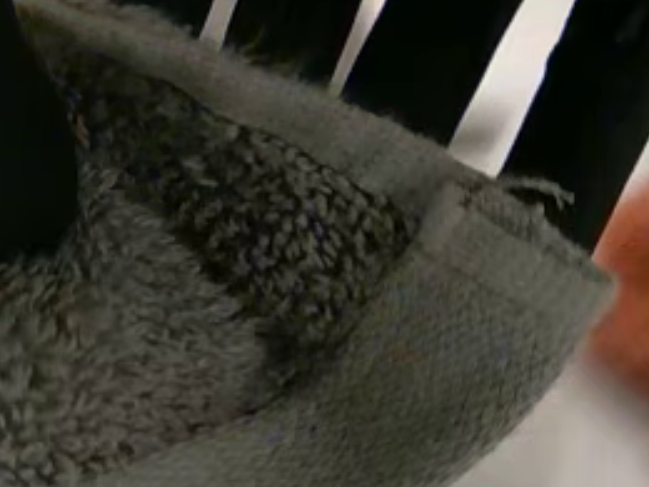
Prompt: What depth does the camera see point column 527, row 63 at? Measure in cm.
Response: 42.9

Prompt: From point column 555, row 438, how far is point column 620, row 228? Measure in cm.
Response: 5.1

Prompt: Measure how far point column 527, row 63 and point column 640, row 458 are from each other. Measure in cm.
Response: 22.8

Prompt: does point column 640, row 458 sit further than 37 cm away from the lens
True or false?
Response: false

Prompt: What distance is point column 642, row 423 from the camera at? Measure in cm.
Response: 24.9

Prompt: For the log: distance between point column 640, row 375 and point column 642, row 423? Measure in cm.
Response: 1.2

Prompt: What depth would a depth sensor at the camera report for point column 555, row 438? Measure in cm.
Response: 23.6

